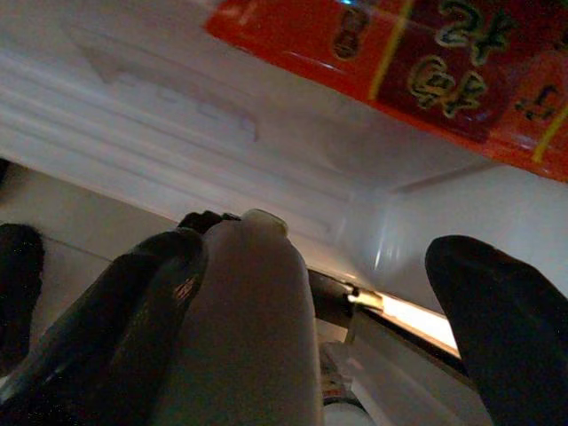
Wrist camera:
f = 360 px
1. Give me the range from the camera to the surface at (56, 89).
approx. 356 mm
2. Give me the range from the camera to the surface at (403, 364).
approx. 336 mm
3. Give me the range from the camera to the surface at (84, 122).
approx. 362 mm
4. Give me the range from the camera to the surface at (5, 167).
approx. 456 mm
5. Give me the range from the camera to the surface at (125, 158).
approx. 379 mm
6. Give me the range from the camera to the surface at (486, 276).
approx. 73 mm
